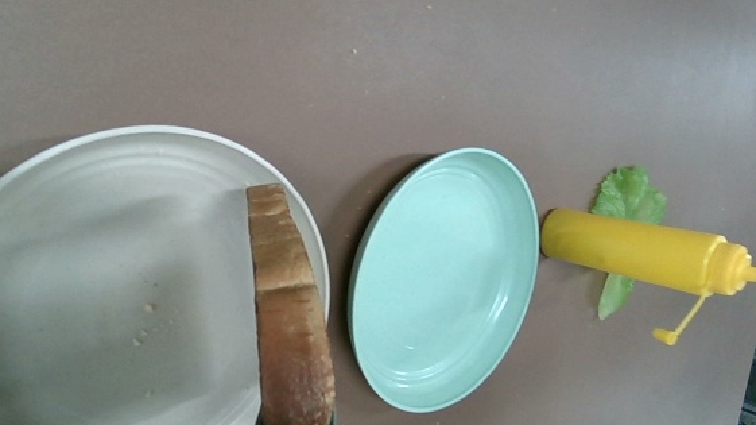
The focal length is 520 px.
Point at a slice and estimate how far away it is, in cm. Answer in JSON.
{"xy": [293, 321], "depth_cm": 13.3}
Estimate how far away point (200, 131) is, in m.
0.252
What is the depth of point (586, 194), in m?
0.537
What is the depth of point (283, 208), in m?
0.193
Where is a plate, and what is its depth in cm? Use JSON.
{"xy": [70, 306], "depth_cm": 24.7}
